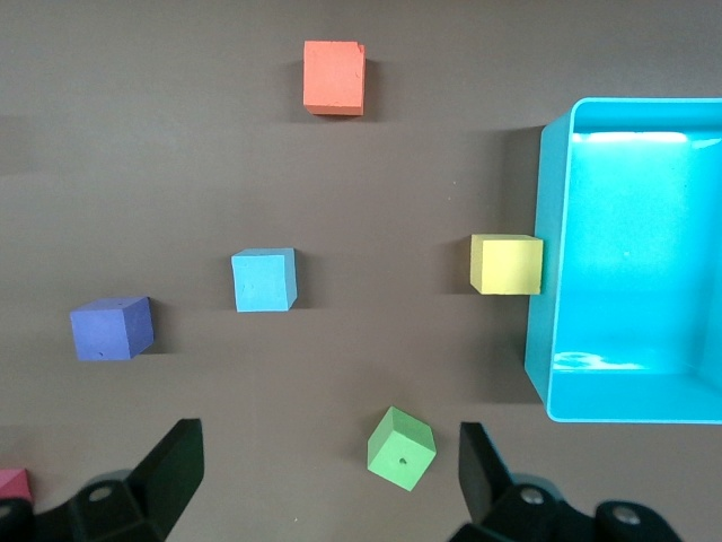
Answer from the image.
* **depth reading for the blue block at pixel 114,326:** 49 centimeters
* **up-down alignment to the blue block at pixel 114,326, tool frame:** 4 centimeters down
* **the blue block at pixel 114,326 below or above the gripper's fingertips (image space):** above
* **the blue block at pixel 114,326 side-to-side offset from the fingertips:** 27 centimeters to the left
